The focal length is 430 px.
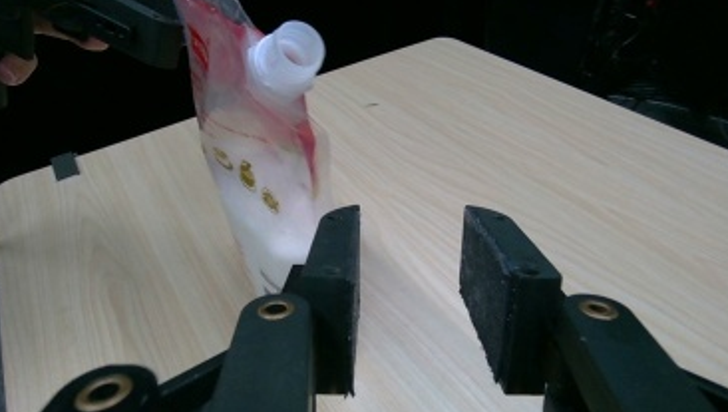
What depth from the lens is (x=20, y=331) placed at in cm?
29.5

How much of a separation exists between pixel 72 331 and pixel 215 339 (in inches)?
3.94

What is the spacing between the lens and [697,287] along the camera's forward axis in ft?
0.959

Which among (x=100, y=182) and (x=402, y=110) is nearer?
(x=100, y=182)

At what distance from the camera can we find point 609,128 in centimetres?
44.8

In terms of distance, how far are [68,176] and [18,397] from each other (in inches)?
9.26

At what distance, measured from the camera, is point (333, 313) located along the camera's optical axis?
73 mm

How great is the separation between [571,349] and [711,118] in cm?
194.5

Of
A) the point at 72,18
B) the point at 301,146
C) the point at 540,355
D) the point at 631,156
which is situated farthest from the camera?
the point at 631,156

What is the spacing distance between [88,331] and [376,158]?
27.3cm

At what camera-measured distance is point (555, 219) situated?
34.9cm

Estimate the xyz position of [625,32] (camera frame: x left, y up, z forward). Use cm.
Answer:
(-101.9, 67.4, 165.6)

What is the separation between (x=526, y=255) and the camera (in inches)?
3.04

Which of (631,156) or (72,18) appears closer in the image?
(72,18)

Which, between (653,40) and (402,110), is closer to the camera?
(402,110)

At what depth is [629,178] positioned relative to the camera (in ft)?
1.264

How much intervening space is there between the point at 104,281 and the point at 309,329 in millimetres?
321

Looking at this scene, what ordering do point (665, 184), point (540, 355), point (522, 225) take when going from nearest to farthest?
point (540, 355) < point (522, 225) < point (665, 184)

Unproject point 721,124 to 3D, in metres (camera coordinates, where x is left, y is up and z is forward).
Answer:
(-1.272, 0.291, 1.498)

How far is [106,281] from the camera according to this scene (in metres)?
0.325

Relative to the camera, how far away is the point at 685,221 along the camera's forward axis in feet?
1.114

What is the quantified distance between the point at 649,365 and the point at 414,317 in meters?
0.239

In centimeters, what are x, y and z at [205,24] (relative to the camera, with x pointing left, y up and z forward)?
(5.9, 6.8, 16.3)
